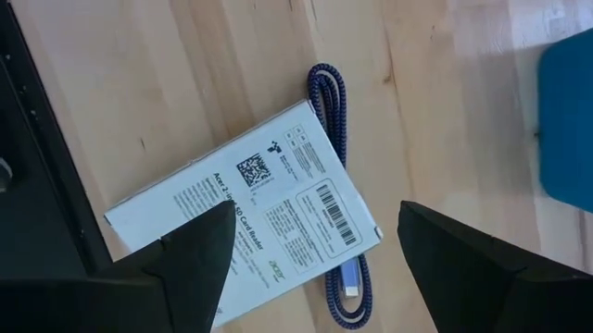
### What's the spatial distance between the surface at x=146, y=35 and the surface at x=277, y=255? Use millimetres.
131 millimetres

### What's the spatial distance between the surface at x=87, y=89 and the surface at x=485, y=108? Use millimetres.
235 millimetres

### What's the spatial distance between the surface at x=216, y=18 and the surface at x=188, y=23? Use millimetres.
14 millimetres

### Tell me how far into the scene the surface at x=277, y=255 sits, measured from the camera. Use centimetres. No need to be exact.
16 centimetres

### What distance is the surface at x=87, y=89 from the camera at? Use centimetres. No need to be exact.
15 centimetres

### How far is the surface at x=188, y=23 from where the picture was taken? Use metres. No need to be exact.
0.16 metres

